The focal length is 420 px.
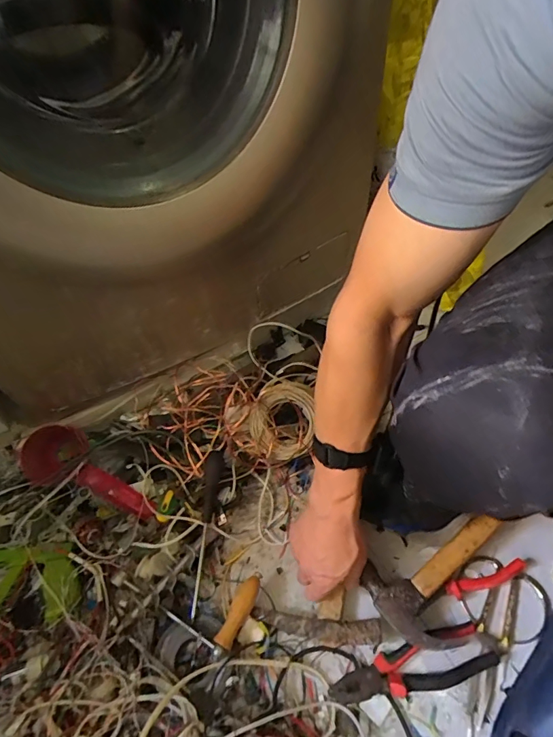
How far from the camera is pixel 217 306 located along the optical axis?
606 mm

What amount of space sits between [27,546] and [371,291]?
1.969 ft

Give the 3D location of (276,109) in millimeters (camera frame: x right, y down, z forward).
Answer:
(0, -274, 442)

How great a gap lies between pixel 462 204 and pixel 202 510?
51.8 centimetres

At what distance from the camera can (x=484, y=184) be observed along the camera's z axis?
0.25 metres

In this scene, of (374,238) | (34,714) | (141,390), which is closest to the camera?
(374,238)

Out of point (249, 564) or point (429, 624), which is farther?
point (249, 564)

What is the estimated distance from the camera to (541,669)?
0.47 metres

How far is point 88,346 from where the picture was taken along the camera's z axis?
0.57 metres

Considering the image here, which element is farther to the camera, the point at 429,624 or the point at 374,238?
the point at 429,624

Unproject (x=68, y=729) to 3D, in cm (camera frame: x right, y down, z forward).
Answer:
(-23.5, 41.0, 47.2)

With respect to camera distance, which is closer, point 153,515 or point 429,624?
point 429,624

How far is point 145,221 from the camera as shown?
0.46 metres

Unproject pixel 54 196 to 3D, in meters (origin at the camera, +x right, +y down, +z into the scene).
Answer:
(-0.213, -0.164, 0.397)

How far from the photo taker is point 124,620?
525 mm

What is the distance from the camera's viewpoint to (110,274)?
46.9cm

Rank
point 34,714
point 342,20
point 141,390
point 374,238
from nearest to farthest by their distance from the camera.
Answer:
point 374,238
point 342,20
point 34,714
point 141,390

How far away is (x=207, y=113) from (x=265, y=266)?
0.661ft

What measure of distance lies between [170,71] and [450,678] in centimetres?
104.8

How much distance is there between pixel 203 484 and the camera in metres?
0.62

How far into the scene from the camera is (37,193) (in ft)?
1.28

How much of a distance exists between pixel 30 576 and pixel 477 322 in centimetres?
65.2

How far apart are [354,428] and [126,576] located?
1.296ft
